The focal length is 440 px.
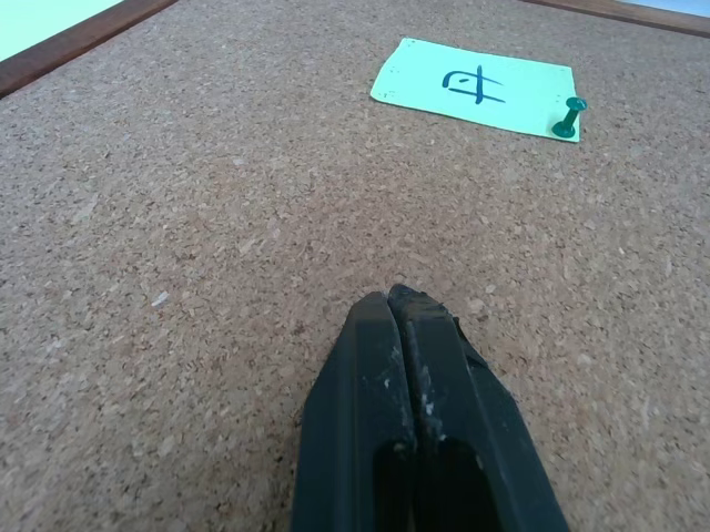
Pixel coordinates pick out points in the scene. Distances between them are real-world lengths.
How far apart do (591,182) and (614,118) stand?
0.043 m

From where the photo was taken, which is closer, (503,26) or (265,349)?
(265,349)

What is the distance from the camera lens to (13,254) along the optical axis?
113 millimetres

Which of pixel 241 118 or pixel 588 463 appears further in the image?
pixel 241 118

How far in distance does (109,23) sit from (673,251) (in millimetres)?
235

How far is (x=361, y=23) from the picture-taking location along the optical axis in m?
0.203

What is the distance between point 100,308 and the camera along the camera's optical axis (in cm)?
10.4

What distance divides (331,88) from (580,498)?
0.493 ft

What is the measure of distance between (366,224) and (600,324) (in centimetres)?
6.5

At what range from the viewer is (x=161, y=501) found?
0.262ft

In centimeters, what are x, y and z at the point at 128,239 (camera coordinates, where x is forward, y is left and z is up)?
(11.7, 6.2, 0.8)

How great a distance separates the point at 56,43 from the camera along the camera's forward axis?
0.179m

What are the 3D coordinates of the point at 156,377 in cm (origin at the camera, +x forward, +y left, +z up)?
(9.4, 4.3, -2.4)

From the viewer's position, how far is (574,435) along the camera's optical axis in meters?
0.090

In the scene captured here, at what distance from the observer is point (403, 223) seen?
0.124m

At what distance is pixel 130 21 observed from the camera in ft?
0.640

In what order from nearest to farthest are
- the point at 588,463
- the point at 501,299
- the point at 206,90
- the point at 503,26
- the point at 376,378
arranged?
1. the point at 376,378
2. the point at 588,463
3. the point at 501,299
4. the point at 206,90
5. the point at 503,26

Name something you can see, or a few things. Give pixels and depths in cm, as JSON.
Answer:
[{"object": "green pushpin", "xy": [567, 118], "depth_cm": 15.0}]
